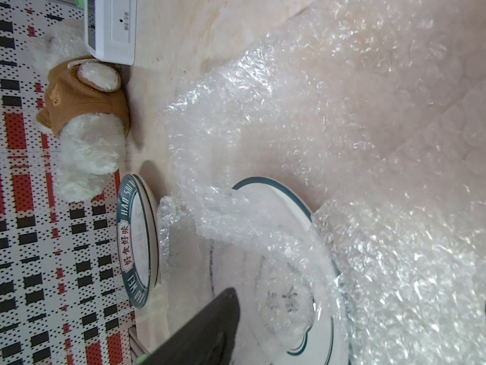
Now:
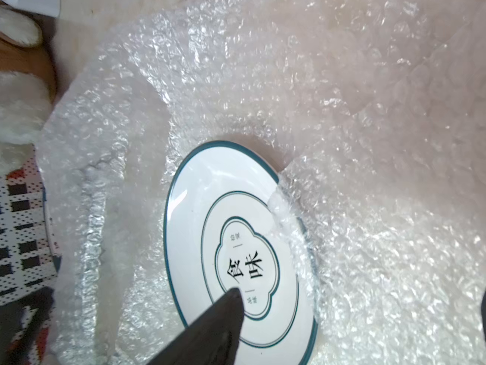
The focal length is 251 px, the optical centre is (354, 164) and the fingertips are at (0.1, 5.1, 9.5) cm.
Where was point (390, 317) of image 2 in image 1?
out of view
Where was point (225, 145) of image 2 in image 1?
[263, 182]
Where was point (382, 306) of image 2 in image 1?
[422, 361]
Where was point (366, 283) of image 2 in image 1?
[404, 335]
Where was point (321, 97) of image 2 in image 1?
[351, 140]
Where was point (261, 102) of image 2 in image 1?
[298, 142]
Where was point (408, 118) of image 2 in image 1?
[443, 163]
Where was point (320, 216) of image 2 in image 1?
[353, 261]
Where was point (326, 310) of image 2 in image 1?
[363, 358]
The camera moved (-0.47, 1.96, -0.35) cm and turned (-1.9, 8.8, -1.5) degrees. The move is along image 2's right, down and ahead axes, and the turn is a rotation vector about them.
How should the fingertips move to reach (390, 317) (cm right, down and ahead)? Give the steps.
Same point in image 1: out of view, so can't triangulate
Depth ≈ 15.3 cm
Right of the camera ≈ 2.1 cm
Down from the camera ≈ 8.7 cm
Offset = (right, down, depth) - fingertips = (2.1, 8.7, 15.3) - (0.1, 5.1, 9.5) = (2.0, 3.6, 5.8) cm
Between the fingers? no
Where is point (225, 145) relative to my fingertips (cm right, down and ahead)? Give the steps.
Same point in image 1: (263, 182)
Lens distortion: small, but non-square pixels can throw off triangulation
Depth ≈ 19.5 cm
Right of the camera ≈ -10.1 cm
Down from the camera ≈ -1.3 cm
Offset = (right, down, depth) - fingertips = (-10.1, -1.3, 19.5) - (0.1, 5.1, 9.5) = (-10.2, -6.4, 10.0) cm
Between the fingers? no
